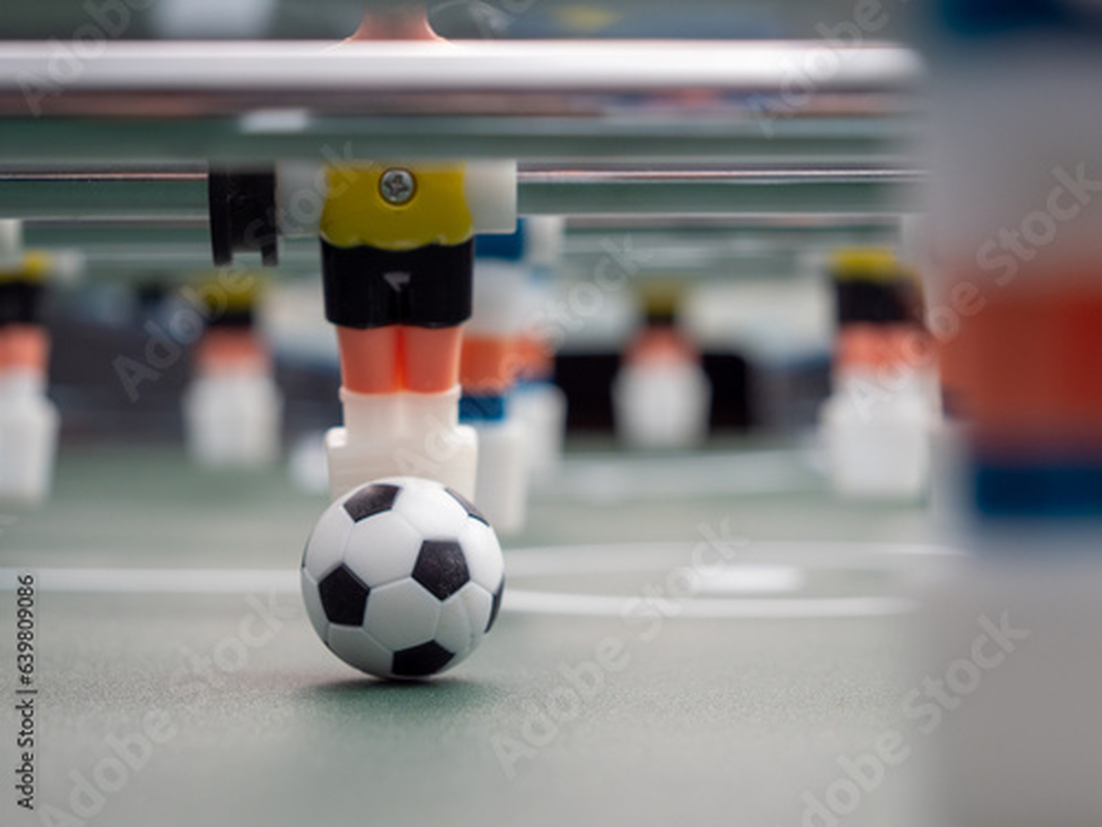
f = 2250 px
Width-wise, the black and white soccer ball at pixel (402, 578) comes in at 31 mm.
The vector from the black and white soccer ball at pixel (402, 578) to the white player figure at pixel (503, 367) has a length of 141 mm.
The distance between the lens and the black and white soccer ball at pixel (402, 578) is 343 mm.
